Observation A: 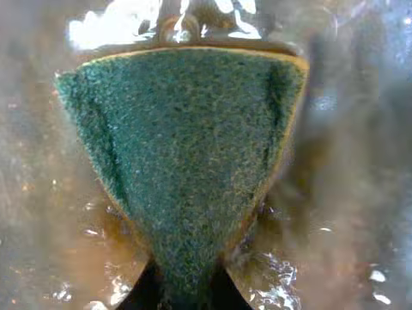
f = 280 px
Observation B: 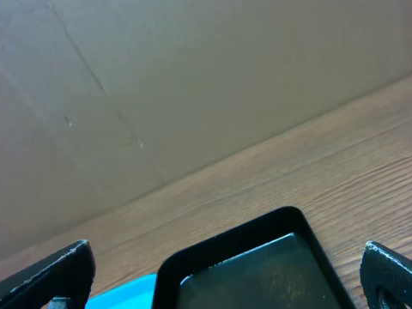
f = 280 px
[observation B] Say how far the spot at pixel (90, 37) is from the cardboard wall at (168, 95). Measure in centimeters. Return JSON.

{"estimate_cm": 17.5}

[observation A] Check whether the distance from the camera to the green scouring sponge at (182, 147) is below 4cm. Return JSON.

{"estimate": false}

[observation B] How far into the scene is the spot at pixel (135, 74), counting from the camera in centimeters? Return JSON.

{"estimate_cm": 56.3}

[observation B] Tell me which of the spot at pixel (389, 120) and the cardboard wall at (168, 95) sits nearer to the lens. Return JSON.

{"estimate": "spot at pixel (389, 120)"}

